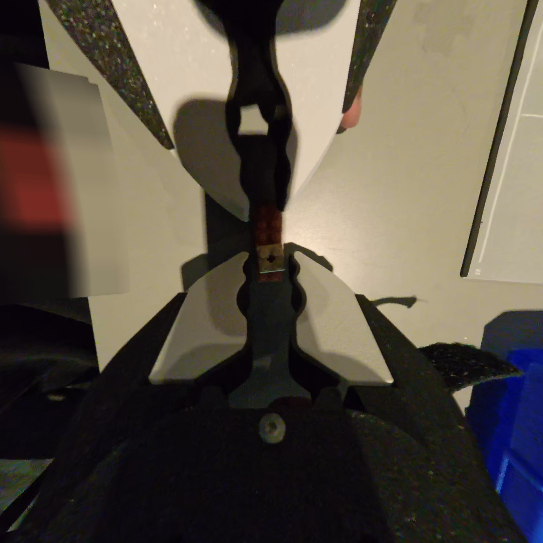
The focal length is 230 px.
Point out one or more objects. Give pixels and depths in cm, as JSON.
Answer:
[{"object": "brown plate", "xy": [269, 226], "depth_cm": 13.8}]

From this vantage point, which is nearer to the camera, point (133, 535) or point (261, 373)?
point (133, 535)

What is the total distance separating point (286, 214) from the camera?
0.141 metres

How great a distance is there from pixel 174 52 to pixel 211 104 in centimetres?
1.5

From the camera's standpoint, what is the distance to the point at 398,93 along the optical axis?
0.126 m

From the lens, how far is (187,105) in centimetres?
7.5

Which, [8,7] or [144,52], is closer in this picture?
[144,52]

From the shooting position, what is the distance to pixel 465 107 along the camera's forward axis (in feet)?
0.417

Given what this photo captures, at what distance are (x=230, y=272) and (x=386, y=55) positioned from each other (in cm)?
14.3

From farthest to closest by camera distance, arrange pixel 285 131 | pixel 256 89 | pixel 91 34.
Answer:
pixel 256 89, pixel 285 131, pixel 91 34

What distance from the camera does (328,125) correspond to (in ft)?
0.304

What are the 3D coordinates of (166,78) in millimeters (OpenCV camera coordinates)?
(-32, -58, 69)

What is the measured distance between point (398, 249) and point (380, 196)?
0.117ft

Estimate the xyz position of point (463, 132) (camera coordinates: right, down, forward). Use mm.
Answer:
(109, -79, 130)

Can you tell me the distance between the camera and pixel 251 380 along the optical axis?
16.6 cm

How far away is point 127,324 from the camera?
158mm

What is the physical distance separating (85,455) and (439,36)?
0.722ft

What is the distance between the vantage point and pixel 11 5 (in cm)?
14.5
